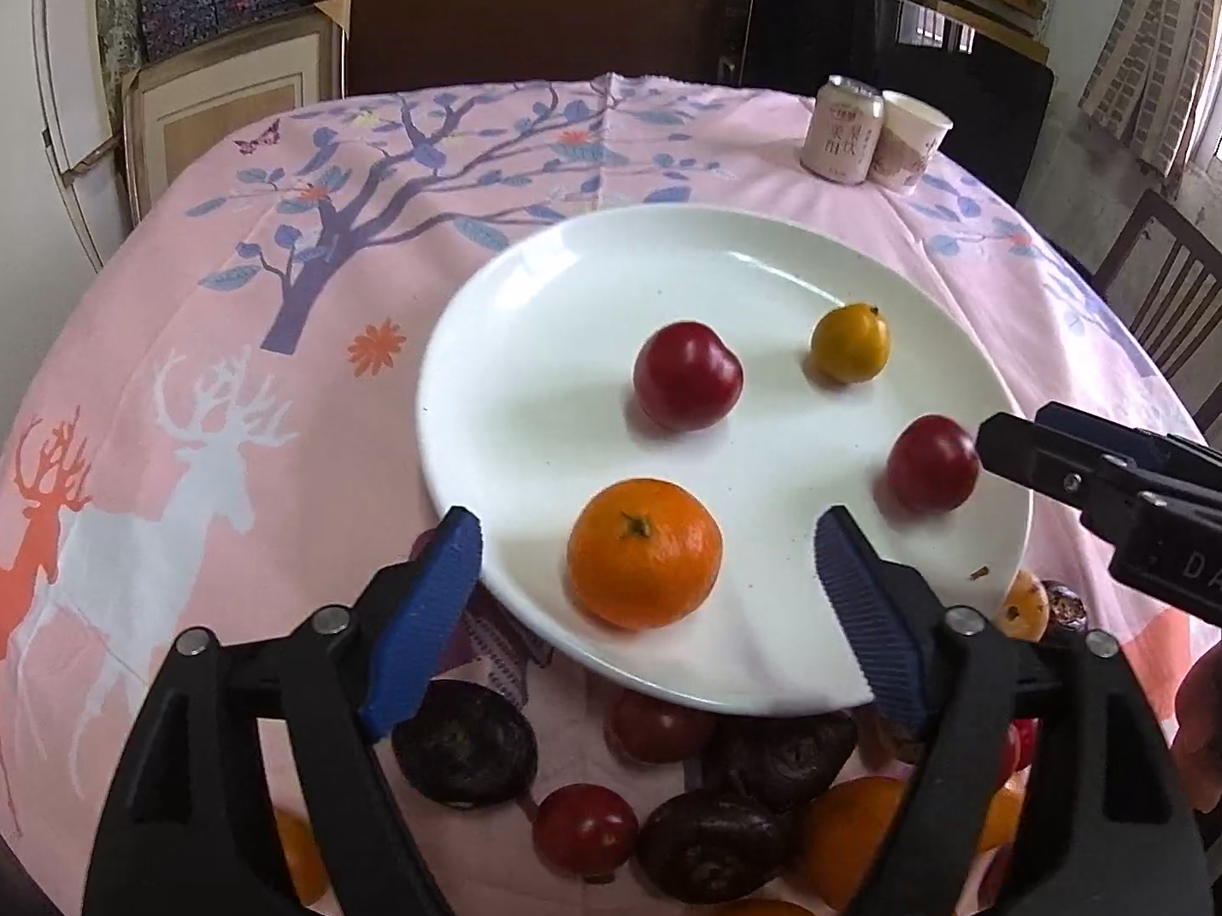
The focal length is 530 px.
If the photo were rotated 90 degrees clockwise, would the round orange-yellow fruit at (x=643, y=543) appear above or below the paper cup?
above

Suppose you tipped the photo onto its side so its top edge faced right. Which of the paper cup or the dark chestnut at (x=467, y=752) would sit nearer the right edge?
the paper cup

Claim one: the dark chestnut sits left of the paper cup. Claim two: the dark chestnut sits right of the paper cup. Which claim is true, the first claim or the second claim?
the first claim

